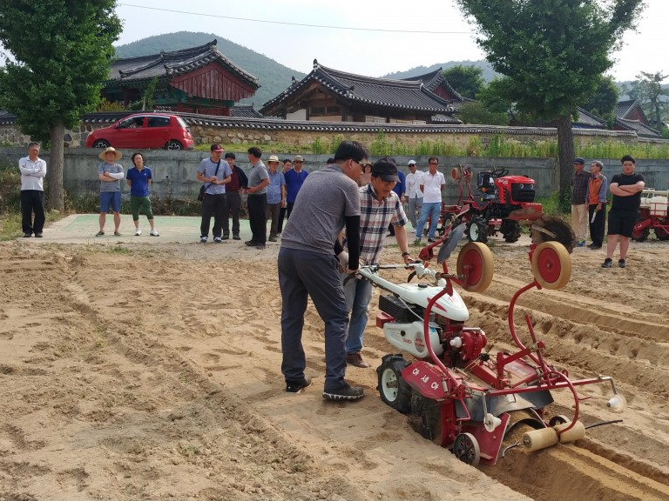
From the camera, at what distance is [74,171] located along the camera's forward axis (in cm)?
1826

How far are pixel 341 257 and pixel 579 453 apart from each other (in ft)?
7.19

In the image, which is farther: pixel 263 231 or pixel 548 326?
pixel 263 231

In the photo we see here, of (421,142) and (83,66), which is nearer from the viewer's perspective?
(83,66)

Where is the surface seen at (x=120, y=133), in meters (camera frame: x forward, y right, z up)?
(20.18, -6.30, 3.46)

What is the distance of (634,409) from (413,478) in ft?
7.15

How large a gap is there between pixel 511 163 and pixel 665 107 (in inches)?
2520

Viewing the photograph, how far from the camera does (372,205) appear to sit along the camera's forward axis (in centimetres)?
582

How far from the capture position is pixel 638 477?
156 inches

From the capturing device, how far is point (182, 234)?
13.2 meters

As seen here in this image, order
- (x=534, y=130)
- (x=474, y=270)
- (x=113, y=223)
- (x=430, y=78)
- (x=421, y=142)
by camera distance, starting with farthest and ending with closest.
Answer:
(x=430, y=78), (x=534, y=130), (x=421, y=142), (x=113, y=223), (x=474, y=270)

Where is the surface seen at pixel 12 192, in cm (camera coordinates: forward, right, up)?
(1706, -797, 144)

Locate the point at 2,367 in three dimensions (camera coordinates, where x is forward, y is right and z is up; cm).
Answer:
(560, -270, -95)

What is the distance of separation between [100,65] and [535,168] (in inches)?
479

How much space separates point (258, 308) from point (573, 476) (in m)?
4.57

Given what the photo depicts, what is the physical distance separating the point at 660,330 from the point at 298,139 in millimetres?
16700

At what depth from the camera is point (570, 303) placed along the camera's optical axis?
8.01m

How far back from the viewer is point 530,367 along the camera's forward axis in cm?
454

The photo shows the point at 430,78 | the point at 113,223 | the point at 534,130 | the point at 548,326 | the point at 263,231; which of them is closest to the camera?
the point at 548,326

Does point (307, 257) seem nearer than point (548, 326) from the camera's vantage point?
Yes

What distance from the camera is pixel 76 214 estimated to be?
16.8 meters

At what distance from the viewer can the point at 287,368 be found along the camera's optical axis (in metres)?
5.19

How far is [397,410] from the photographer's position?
15.8ft
